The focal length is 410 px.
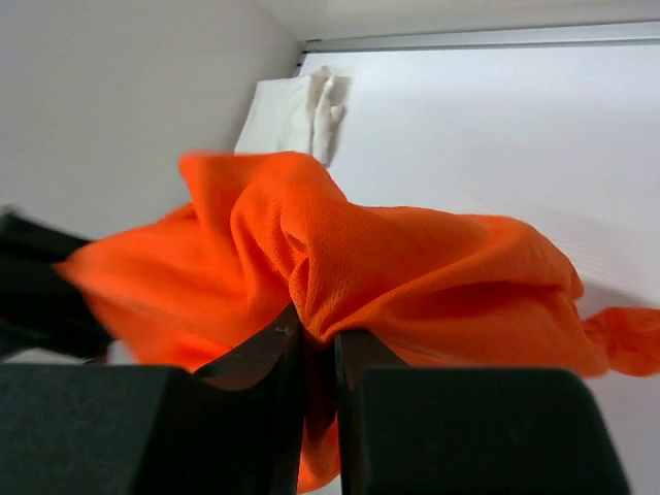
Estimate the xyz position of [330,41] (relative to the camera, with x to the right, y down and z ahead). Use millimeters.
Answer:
(-17, -402, 799)

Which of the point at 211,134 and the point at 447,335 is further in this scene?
the point at 211,134

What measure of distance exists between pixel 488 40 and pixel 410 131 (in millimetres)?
163

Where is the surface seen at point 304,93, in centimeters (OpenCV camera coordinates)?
(-6.1, -26.7, 71.5)

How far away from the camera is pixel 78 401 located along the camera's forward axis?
0.106 feet

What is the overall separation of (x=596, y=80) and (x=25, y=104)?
2.519 feet

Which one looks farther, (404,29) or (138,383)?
(404,29)

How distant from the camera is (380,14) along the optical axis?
65.7cm

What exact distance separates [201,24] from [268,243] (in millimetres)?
751

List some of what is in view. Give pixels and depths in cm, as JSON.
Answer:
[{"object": "orange t-shirt", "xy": [413, 258], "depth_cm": 12.7}, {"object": "cream-white t-shirt", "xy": [299, 111], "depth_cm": 71.5}]

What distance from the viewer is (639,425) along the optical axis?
1.184ft

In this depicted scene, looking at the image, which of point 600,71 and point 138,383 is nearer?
point 138,383

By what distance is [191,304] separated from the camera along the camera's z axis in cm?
15.3

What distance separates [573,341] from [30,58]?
0.74 m

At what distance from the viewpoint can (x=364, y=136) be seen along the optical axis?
666 millimetres

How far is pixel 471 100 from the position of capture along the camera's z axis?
1.836ft

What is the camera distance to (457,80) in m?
0.58

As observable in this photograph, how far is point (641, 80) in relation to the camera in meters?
0.43
